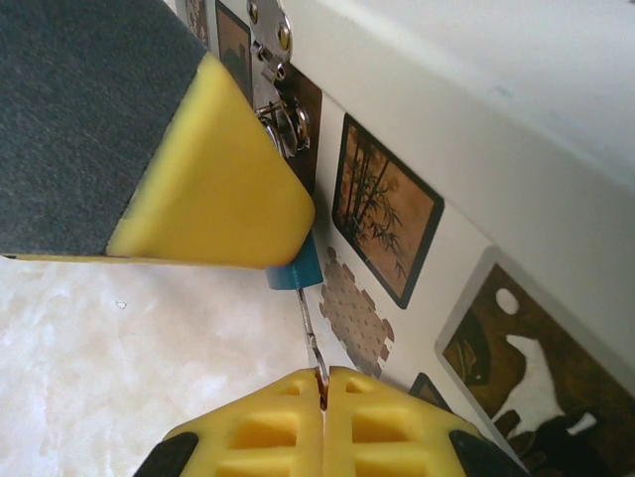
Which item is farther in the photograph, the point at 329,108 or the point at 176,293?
the point at 176,293

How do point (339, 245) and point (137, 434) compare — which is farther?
point (137, 434)

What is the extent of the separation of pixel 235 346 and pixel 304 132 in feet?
0.366

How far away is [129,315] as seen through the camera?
190 millimetres

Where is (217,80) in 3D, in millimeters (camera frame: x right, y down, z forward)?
(-16, -25, 61)

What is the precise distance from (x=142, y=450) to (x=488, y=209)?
16.0 cm

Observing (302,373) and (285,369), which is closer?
(302,373)

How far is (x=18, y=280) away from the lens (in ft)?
0.719

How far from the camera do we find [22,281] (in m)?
0.218

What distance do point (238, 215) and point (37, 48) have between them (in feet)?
0.120

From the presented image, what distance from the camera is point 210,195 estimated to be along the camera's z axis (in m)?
0.064

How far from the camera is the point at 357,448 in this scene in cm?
6.0

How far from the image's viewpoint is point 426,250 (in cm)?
6.3

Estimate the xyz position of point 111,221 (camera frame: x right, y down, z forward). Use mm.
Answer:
(-30, -3, 56)

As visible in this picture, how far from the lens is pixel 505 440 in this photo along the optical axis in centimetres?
6.1

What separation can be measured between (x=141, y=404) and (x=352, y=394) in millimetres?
123

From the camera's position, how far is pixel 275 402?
7.4cm

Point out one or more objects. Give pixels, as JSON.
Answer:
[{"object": "key", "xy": [312, 340]}]
